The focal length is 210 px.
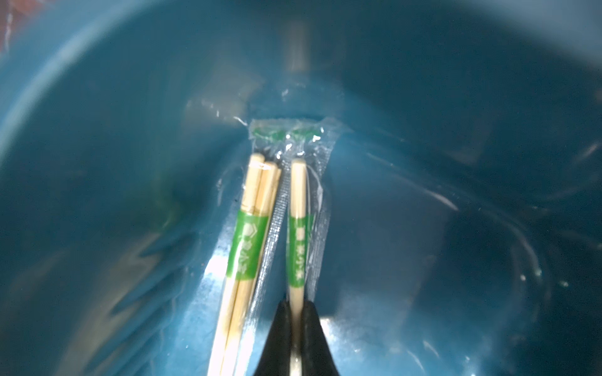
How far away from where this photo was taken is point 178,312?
9.9cm

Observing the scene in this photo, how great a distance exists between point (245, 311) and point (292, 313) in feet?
0.07

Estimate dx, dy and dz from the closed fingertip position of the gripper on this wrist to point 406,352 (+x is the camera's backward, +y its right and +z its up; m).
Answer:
(-0.002, 0.051, -0.020)

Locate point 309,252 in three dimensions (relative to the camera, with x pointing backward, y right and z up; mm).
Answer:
(-93, 6, -26)

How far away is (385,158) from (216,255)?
82mm

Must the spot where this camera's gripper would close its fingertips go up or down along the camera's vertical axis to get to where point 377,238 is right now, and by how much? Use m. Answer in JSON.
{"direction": "up", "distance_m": 0.031}

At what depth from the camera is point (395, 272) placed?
9.2 cm

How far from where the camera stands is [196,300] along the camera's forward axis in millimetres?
97

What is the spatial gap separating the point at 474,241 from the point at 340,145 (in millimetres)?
68

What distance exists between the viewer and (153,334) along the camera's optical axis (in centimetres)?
9.7

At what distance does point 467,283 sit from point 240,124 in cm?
11.4

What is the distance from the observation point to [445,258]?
0.09 metres

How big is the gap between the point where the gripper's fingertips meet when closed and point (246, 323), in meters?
0.03

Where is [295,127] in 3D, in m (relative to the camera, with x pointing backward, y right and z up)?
(-0.084, 0.000, 0.023)

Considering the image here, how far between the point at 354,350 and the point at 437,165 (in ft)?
0.28

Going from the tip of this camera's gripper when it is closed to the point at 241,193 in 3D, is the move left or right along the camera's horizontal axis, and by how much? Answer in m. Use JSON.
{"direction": "left", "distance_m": 0.023}

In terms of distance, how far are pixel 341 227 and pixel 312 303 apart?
33 mm

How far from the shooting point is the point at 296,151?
0.09 meters

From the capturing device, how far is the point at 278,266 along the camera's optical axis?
95 mm

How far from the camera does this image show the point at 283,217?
0.09 metres

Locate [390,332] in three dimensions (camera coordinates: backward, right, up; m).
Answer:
(-0.096, 0.044, -0.061)

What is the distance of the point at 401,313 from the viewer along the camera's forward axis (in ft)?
0.31
